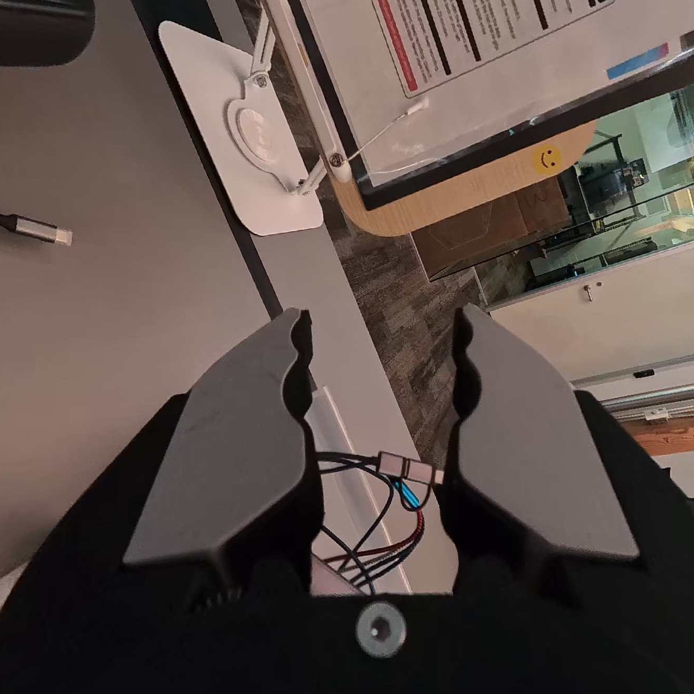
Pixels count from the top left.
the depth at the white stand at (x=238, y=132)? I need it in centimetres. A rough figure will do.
47 centimetres
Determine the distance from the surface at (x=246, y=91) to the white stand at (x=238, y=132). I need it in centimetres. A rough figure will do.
7 centimetres
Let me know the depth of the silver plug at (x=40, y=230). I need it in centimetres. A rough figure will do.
28 centimetres
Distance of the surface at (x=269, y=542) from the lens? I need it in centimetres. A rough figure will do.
7 centimetres
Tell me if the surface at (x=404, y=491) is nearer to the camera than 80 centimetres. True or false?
True
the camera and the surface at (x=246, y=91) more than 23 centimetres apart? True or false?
True
